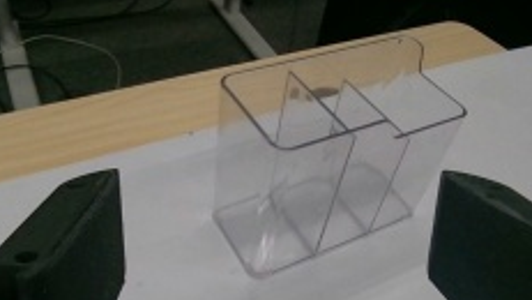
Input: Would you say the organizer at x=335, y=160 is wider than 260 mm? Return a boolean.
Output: False
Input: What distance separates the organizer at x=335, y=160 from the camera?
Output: The depth is 242 mm.
